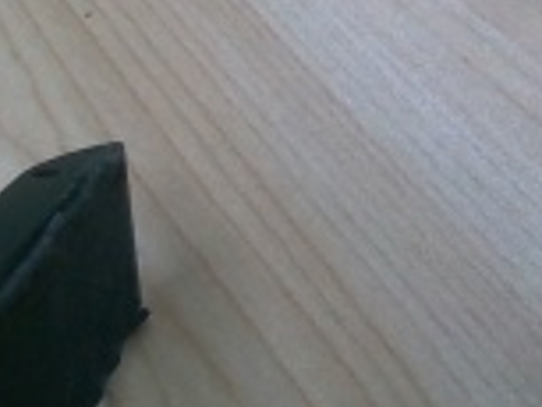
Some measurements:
### hey which is further back, the point at column 398, row 334 or the point at column 65, row 369
Return JSON.
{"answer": "point at column 398, row 334"}

### At what distance from the camera does the point at column 1, row 274 appear? [cm] Roughly is fine. Return JSON.
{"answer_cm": 7}

### Distance of the point at column 86, row 51 from the lens? [cm] Roughly is fine. Return JSON.
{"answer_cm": 12}

### the point at column 377, row 23 or the point at column 480, row 359 nearer to camera
Return JSON.
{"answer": "point at column 480, row 359"}

### What is the depth value of the point at column 175, row 132? [cm] Roughly is fine. Return JSON.
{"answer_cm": 12}

